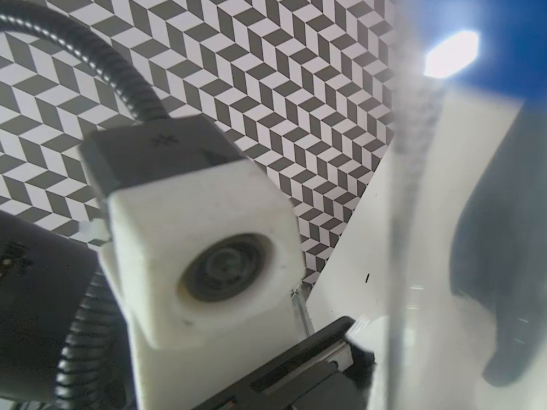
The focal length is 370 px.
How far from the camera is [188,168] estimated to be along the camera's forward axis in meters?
0.090

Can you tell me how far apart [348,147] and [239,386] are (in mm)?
509

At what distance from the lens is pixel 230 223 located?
0.083 metres

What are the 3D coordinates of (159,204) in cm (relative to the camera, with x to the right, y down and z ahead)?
(-2.1, 0.0, 8.3)

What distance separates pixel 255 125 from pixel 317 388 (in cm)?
48.0

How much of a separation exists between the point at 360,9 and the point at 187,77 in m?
0.250

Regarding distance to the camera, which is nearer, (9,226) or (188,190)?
(188,190)

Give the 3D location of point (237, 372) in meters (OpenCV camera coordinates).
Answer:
(-0.010, 0.050, 0.126)

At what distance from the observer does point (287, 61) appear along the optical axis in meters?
0.542

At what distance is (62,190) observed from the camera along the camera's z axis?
0.577 m

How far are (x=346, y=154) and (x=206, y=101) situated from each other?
21.2 cm

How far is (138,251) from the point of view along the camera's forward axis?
0.261 feet

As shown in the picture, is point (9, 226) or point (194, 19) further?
point (194, 19)

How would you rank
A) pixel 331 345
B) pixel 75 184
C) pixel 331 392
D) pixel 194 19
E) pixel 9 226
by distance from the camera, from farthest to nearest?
pixel 75 184 → pixel 194 19 → pixel 9 226 → pixel 331 345 → pixel 331 392

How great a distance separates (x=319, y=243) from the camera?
650mm

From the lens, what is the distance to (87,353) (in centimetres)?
12.2

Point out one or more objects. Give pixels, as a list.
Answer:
- white wipe [415, 387]

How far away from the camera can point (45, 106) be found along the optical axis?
0.542 meters
